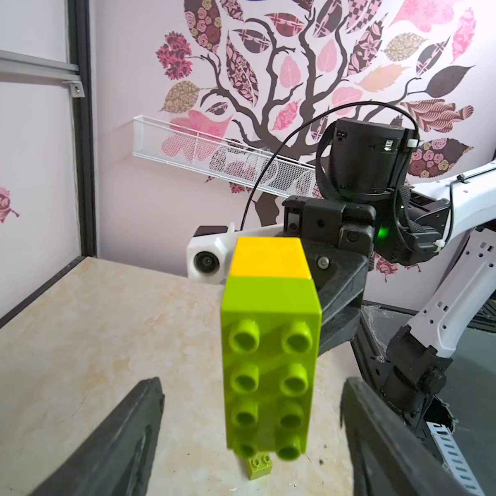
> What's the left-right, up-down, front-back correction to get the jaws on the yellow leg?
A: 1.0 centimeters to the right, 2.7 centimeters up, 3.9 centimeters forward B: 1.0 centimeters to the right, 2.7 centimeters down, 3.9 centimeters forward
A
